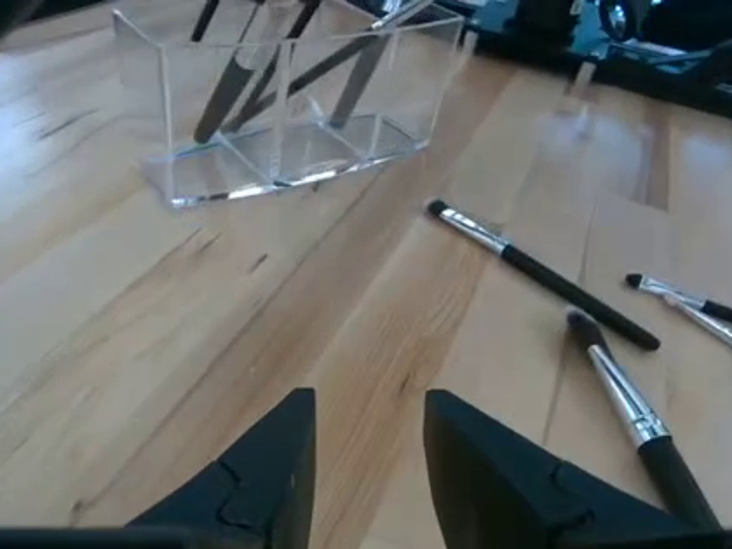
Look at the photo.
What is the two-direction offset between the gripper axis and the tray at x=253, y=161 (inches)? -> You'd move 2.1 inches to the left and 1.2 inches up.
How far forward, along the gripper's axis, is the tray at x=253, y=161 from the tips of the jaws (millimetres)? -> Close to 248 millimetres.
